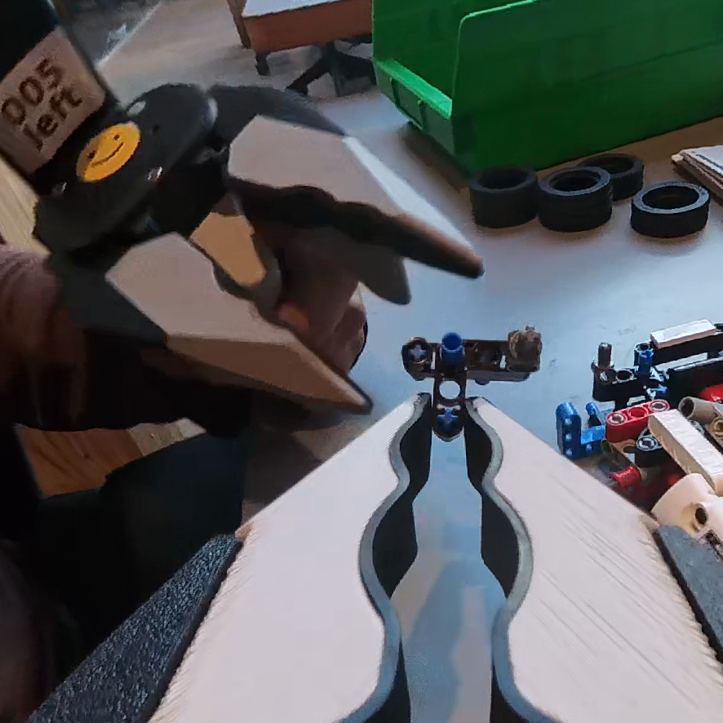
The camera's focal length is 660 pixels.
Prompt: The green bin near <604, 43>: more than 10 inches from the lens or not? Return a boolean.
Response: True

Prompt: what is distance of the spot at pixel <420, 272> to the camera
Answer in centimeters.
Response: 40.0

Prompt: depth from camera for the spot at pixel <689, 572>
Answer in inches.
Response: 3.1

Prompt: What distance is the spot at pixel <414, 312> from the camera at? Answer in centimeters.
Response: 36.3

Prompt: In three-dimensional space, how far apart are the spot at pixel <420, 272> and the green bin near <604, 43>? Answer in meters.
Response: 0.192

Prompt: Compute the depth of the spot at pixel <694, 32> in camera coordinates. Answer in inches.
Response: 17.4

